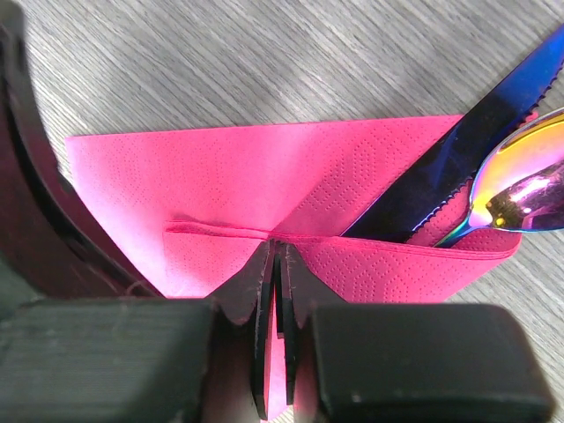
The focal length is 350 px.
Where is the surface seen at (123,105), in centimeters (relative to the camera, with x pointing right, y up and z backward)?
(-7.3, 4.9, -15.8)

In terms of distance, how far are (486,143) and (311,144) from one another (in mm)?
62

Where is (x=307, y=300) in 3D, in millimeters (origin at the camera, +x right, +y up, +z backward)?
(6, -22, -84)

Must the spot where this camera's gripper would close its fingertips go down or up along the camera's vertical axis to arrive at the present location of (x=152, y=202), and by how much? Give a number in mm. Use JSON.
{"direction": "up", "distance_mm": 22}

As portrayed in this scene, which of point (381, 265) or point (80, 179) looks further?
point (80, 179)

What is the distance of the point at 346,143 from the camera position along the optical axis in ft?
0.434

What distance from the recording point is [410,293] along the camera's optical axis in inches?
5.02

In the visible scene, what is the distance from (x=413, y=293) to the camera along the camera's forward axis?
0.417ft

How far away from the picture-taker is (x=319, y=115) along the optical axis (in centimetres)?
13.5

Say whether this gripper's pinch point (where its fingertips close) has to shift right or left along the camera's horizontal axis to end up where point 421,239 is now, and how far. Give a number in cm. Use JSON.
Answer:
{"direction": "right", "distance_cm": 5.5}

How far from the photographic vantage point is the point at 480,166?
118 mm

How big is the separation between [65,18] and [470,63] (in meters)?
0.171

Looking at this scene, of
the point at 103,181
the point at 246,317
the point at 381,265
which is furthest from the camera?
the point at 103,181

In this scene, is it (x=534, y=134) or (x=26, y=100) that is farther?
(x=534, y=134)

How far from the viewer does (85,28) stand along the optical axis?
15.3cm

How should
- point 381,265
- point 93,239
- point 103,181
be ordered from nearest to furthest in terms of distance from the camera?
point 93,239 → point 381,265 → point 103,181

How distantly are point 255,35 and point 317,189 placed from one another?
6.5cm

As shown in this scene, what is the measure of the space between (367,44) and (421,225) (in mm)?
69

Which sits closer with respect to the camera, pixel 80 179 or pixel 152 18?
pixel 152 18

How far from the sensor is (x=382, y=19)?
0.121 m

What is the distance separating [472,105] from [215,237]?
0.114m

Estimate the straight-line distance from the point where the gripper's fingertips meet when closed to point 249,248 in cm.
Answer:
1.2

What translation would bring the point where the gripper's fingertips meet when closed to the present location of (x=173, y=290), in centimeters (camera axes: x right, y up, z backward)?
(-5.2, -2.1, -2.0)

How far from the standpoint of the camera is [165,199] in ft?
0.531

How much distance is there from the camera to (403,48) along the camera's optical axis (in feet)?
0.398

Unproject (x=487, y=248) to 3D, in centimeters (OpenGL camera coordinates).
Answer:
(7.4, -1.4, -12.4)

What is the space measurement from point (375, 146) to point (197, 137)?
76 mm
